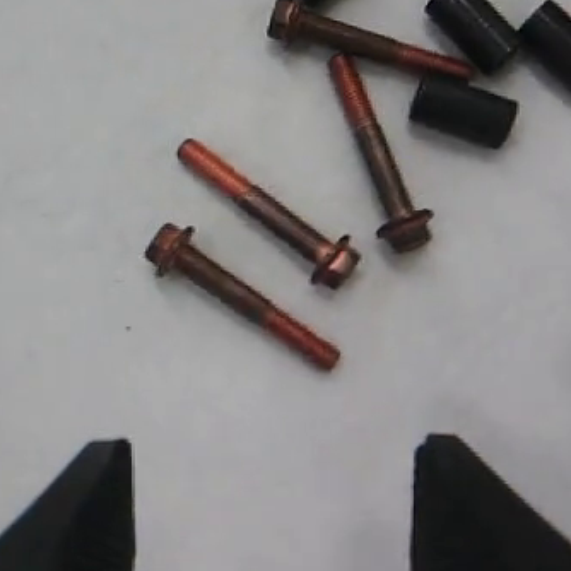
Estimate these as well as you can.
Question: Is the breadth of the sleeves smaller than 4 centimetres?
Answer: yes

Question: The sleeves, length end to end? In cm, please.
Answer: ~3 centimetres

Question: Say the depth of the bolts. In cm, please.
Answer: ~28 centimetres

